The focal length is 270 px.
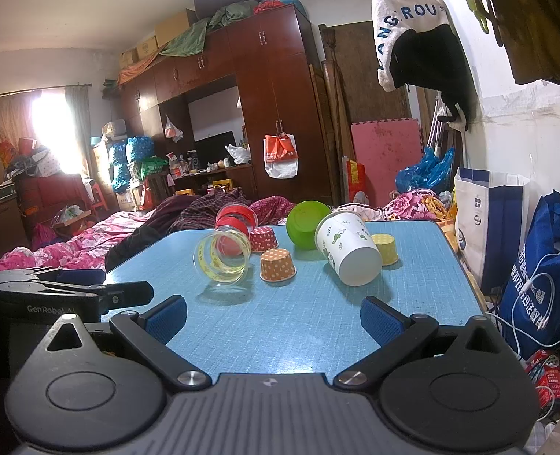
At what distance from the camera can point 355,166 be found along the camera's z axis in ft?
8.10

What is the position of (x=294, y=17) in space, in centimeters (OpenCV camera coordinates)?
(14.6, -200.1, 203.7)

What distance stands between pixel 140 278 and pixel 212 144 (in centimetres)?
301.0

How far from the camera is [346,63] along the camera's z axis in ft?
8.06

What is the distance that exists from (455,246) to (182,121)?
3.42 m

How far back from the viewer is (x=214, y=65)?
249.5 cm

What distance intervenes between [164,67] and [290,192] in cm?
221.8

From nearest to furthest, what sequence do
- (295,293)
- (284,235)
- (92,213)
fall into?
(295,293)
(284,235)
(92,213)

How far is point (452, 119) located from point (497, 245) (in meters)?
0.83

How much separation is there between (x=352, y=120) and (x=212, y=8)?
6.605 ft

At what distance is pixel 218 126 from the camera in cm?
322.9

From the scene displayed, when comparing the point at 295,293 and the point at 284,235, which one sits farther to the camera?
the point at 284,235

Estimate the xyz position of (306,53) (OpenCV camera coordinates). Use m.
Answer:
(0.248, -1.616, 2.173)

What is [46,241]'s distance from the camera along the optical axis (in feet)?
6.56

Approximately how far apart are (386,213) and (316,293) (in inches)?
39.83

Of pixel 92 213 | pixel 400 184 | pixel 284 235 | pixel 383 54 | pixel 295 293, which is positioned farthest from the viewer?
pixel 92 213

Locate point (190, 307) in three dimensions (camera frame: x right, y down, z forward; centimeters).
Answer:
(-10.8, 9.6, 31.0)

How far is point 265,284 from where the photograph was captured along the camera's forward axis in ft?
1.12

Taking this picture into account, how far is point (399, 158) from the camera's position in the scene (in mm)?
2510

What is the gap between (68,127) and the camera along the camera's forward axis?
2738 mm

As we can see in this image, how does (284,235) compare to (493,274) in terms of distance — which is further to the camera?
(493,274)

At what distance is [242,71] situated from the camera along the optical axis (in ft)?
7.92

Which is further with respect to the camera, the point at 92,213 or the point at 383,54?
the point at 92,213
